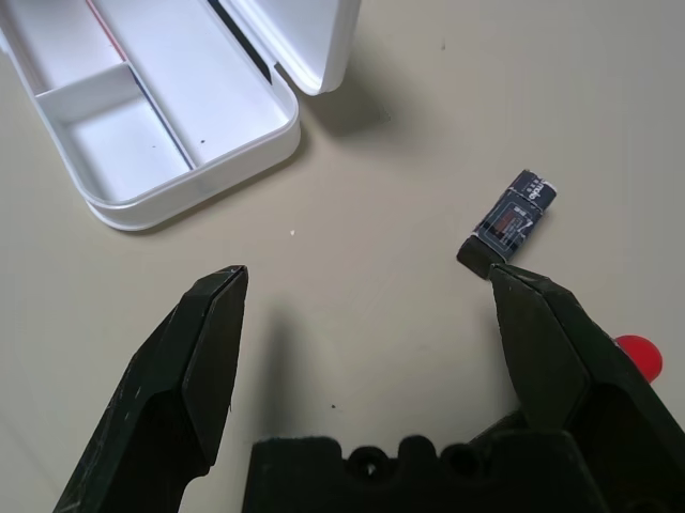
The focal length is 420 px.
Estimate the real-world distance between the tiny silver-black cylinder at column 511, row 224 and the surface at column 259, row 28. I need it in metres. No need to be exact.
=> Around 0.13m
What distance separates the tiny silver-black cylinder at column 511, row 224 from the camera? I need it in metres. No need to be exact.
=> Around 0.15m
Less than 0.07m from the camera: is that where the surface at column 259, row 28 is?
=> No
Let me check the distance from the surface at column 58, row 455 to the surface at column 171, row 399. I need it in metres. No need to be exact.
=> Around 0.08m
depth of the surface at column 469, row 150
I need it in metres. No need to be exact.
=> Around 0.18m
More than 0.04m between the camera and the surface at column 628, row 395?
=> Yes
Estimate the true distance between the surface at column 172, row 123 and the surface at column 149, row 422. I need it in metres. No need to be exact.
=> Around 0.13m
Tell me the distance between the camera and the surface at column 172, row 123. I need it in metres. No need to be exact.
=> Around 0.17m
